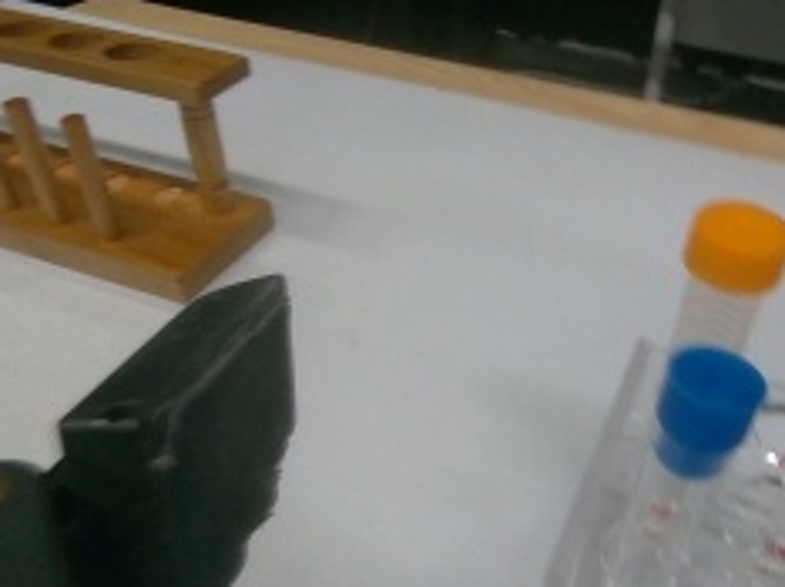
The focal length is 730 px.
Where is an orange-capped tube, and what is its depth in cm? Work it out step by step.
Location: (739, 239)
Opposite edges: (689, 271), (775, 284)
Size in pixels = √((775 − 689)² + (284 − 271)²) = 87 px
Physical size ≈ 1.7 cm
Distance = focal length × physical size ÷ size in pixels = 730 × 1.7 ÷ 87 = 14.3 cm
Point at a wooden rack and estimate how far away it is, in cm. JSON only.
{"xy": [132, 223], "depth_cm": 32.9}
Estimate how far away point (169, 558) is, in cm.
6.3
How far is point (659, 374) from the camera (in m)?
0.186
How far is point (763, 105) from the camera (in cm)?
201.0
